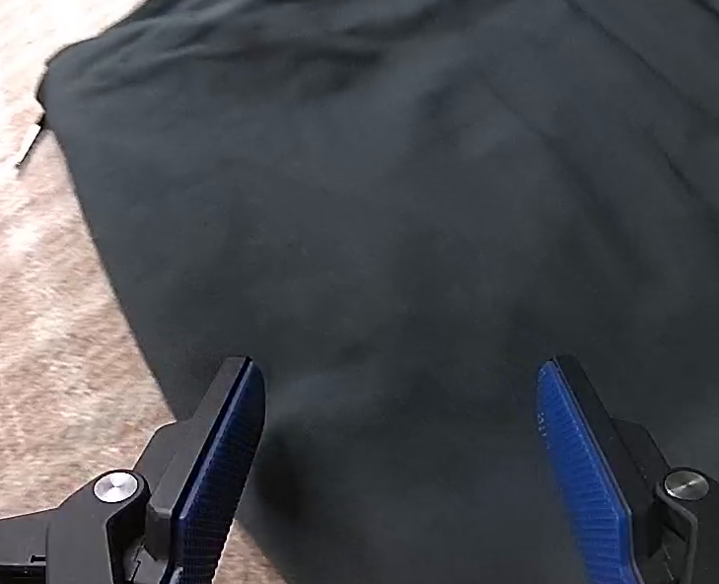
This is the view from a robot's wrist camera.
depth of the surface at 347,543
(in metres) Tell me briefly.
Close to 0.118 metres.

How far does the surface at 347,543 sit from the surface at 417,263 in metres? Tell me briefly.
Close to 0.069 metres.

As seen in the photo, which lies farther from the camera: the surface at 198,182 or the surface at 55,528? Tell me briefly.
the surface at 198,182

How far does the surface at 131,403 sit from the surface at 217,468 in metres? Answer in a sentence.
It comes to 0.071 metres.

